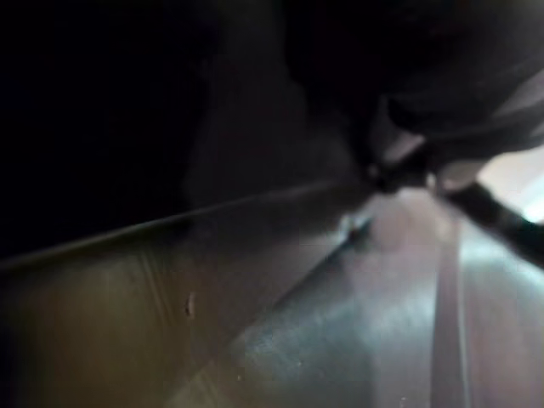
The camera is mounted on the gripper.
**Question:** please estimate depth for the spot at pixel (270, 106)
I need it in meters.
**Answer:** 0.11 m

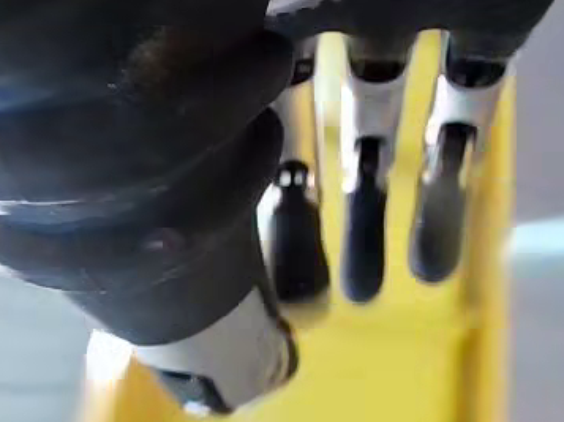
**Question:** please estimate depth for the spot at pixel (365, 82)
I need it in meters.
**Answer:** 0.13 m

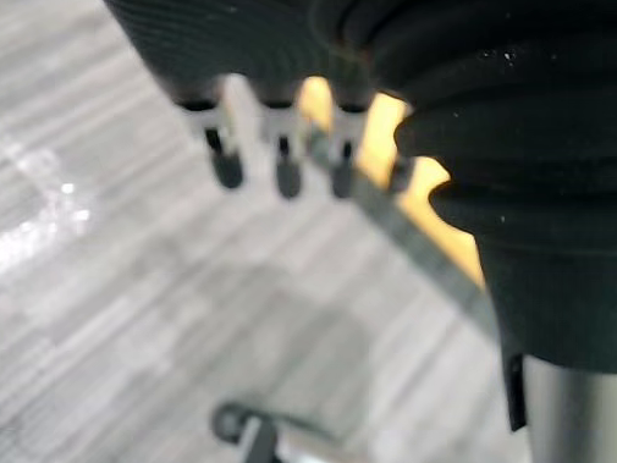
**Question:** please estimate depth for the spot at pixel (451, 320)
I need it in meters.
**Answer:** 0.63 m

